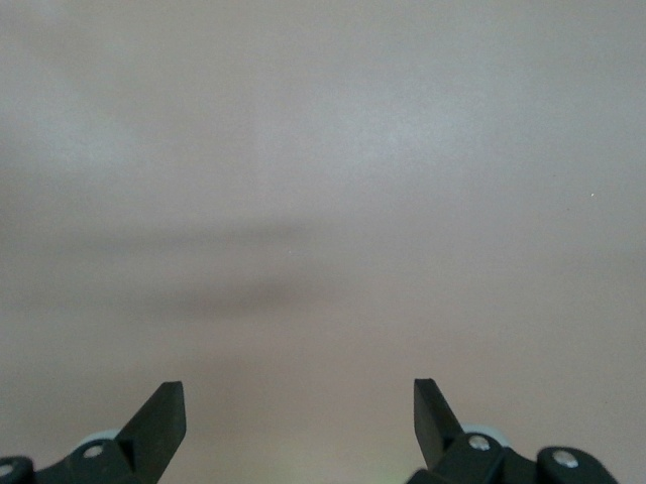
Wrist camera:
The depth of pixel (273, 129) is 57.0 cm.
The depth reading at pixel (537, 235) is 59.2 cm.
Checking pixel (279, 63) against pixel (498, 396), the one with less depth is pixel (279, 63).
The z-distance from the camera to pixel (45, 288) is 61.6 cm.
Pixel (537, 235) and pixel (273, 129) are 42.9 cm apart.
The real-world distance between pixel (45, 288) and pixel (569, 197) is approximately 82.4 cm.
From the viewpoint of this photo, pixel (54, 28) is 54.9 cm away.
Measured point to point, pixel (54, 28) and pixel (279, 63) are 32.2 cm apart.
